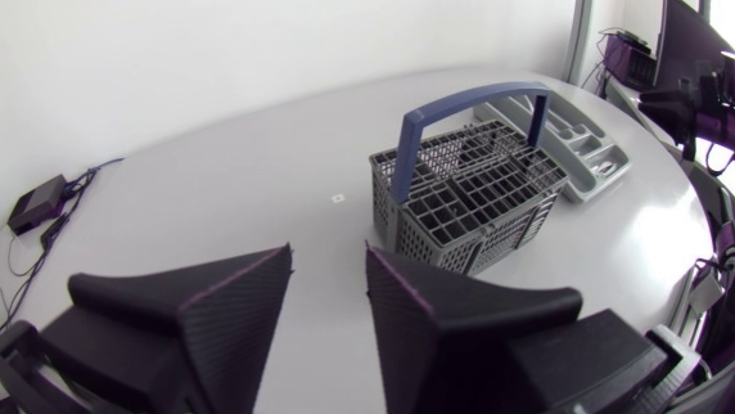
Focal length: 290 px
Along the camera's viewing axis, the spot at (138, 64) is 18 in out.
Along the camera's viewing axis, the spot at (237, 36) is 21 in out.
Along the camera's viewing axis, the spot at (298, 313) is 13 in out.
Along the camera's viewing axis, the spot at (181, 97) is 22 in out.
